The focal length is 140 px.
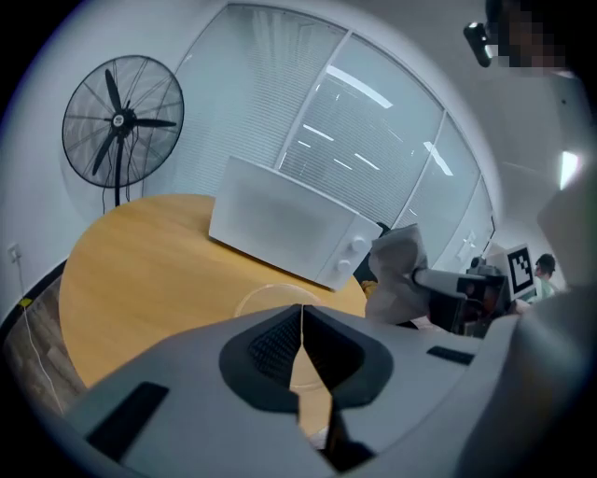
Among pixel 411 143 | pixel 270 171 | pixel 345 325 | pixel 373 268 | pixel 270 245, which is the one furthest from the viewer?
pixel 411 143

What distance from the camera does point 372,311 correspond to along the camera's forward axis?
0.203 meters

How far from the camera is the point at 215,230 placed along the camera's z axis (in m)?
0.375

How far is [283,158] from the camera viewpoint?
838mm

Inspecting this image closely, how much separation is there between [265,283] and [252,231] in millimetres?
147

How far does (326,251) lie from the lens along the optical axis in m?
0.390

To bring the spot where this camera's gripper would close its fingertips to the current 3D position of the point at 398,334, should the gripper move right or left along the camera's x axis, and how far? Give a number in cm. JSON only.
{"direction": "right", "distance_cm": 4.0}

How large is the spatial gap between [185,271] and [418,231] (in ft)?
1.454

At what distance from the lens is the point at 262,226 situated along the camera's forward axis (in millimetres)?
369

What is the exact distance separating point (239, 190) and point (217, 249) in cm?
18.6

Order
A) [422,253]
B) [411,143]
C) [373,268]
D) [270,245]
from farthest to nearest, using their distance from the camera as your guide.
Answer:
[411,143], [270,245], [373,268], [422,253]

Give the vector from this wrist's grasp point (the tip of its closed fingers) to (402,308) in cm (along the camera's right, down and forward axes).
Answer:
(14.9, 5.4, 6.5)

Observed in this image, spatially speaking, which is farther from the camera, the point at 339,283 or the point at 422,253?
the point at 339,283

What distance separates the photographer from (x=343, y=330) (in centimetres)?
6.8

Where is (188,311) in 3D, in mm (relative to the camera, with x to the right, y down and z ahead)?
(-205, 134, 203)

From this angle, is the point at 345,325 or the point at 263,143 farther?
the point at 263,143

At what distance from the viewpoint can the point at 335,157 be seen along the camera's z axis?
0.861 metres

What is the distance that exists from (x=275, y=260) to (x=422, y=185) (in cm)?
140.0

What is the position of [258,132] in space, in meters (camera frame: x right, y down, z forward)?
(-0.263, -0.681, 0.755)

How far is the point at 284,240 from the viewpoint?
1.255 feet

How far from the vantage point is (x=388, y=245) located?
7.01 inches

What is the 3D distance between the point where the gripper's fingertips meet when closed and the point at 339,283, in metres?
0.354

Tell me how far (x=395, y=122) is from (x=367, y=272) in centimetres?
117.6

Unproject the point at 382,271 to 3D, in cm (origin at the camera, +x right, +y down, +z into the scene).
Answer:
(12.6, 5.0, 19.4)

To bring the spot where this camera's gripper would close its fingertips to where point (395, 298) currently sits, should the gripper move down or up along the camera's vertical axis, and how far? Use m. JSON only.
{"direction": "down", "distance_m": 0.038}

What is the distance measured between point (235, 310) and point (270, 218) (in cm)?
23.1

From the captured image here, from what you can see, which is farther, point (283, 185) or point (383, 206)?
point (383, 206)
